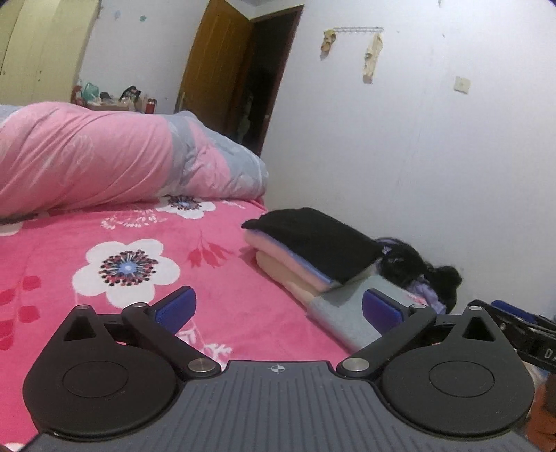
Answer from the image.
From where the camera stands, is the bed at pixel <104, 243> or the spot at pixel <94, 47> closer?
bed at pixel <104, 243>
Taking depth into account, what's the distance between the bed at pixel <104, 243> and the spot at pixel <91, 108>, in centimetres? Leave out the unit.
176.2
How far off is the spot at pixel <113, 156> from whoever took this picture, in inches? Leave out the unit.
23.0
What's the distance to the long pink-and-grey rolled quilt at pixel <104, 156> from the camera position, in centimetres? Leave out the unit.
56.2
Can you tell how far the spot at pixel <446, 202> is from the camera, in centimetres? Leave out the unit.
112.9
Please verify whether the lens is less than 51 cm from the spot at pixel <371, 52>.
no
